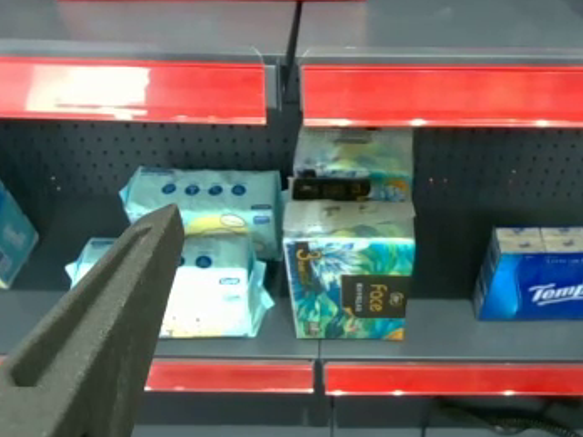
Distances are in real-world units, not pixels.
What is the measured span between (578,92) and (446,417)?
2.559 feet

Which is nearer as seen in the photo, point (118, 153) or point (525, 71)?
point (525, 71)

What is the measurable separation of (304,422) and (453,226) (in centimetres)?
47.3

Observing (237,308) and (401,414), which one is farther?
(401,414)

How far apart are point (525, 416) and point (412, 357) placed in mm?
461

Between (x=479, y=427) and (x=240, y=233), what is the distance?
2.009ft

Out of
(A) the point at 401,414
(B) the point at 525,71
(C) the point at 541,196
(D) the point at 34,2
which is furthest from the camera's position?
(A) the point at 401,414

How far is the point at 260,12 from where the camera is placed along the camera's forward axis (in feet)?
1.368

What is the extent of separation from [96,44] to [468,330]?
513 millimetres

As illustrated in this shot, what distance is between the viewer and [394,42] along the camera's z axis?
0.370 metres

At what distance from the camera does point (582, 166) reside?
2.445ft

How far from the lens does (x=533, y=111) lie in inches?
14.03

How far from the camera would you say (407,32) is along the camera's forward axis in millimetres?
383

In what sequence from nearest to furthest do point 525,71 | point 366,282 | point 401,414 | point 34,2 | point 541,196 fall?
point 525,71 < point 34,2 < point 366,282 < point 541,196 < point 401,414

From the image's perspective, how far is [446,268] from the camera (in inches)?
28.77

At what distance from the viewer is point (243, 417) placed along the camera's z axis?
1.016 meters

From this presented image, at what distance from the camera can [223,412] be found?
3.366 ft

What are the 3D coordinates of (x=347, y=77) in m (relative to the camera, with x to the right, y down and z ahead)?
(0.039, -0.092, 0.363)

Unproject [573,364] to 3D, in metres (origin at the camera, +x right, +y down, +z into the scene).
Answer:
(0.344, 0.177, 0.616)

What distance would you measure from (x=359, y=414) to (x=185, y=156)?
557 millimetres

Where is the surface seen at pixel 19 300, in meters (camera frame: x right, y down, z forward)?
(-0.353, 0.110, 0.761)

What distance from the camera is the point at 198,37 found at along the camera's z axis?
0.393 meters

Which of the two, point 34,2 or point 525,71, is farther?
point 34,2
